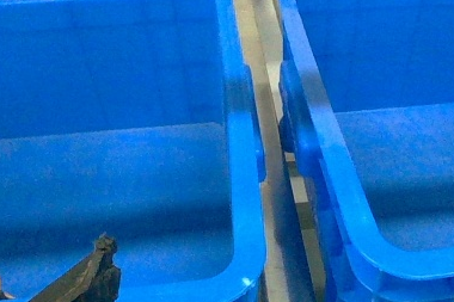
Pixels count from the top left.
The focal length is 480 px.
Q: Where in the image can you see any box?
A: x=237, y=99
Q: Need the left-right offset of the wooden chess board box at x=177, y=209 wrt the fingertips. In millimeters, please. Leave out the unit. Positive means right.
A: can't see any wooden chess board box
